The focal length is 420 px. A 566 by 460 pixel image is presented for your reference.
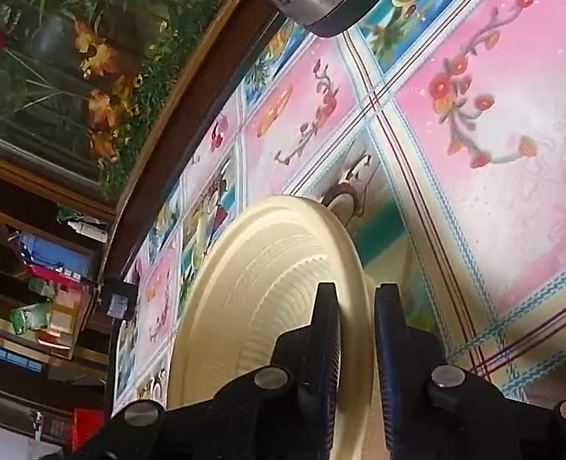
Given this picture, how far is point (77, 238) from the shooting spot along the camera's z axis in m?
1.60

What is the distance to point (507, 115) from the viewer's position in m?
0.13

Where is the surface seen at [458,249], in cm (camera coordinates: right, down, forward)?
(6.0, 0.8, 13.8)

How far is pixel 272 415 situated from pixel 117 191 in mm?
1546

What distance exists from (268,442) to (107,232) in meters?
1.67

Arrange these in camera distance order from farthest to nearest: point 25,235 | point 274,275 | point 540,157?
1. point 25,235
2. point 274,275
3. point 540,157

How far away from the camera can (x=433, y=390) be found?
0.232 feet

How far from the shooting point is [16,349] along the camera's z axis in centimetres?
214.6

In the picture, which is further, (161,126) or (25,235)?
(25,235)

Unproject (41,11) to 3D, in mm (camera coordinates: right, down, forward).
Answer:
(-746, -604, 981)

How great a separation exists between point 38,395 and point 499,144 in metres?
4.26

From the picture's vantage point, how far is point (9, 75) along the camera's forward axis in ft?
3.69

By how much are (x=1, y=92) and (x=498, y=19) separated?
1.53m

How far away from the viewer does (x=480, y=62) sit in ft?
0.50

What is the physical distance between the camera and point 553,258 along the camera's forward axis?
0.10 metres

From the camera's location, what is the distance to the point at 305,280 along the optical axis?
0.20 meters

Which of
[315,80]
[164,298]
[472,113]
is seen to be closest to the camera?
[472,113]

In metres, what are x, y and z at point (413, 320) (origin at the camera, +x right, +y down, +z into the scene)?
(0.046, 0.033, 0.146)

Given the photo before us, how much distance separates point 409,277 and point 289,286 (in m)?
0.07

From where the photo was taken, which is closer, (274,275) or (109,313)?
(274,275)

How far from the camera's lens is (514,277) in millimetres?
114

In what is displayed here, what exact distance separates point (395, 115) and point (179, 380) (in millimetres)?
170

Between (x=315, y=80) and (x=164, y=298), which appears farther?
(x=164, y=298)
